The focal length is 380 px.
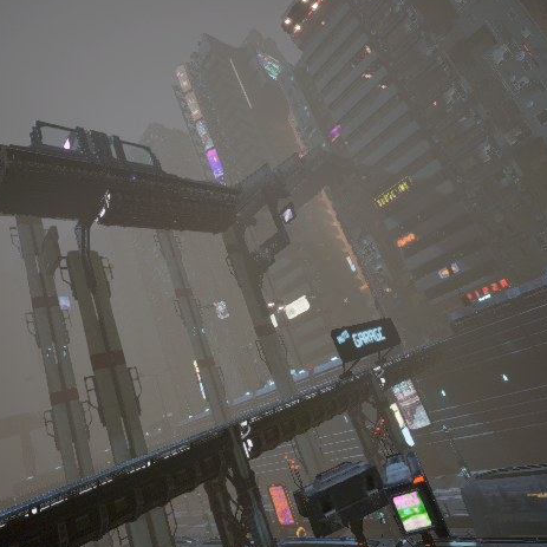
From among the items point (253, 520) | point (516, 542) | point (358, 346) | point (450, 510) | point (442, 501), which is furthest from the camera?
point (442, 501)

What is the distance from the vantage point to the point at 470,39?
47.6 meters

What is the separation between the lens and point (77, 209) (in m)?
26.4

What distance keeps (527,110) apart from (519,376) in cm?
2915

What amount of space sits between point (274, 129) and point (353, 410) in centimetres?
6580

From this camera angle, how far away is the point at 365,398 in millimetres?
26406

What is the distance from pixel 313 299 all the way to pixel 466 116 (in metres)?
31.9

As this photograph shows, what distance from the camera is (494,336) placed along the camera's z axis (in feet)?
112

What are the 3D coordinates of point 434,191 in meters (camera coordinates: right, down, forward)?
(19.22, -9.72, 47.01)

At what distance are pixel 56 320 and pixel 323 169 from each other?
37.5 meters

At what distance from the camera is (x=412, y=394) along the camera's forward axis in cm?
3935

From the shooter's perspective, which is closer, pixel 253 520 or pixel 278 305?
pixel 253 520

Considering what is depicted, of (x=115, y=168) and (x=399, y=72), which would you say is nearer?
(x=115, y=168)

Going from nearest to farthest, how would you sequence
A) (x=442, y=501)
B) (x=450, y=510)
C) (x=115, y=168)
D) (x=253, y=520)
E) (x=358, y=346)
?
(x=253, y=520)
(x=358, y=346)
(x=115, y=168)
(x=450, y=510)
(x=442, y=501)

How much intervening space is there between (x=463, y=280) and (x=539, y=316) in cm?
1341

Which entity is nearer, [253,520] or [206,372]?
[253,520]

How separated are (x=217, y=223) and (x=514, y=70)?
37.8m

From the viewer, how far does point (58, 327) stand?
3399cm

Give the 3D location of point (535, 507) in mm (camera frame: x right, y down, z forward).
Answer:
(12983, 11668, 18982)

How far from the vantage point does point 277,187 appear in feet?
126

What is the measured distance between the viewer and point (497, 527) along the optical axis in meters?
20.9

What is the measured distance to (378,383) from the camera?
28.2m

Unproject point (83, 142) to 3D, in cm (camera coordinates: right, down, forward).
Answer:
(-1269, -866, 2489)
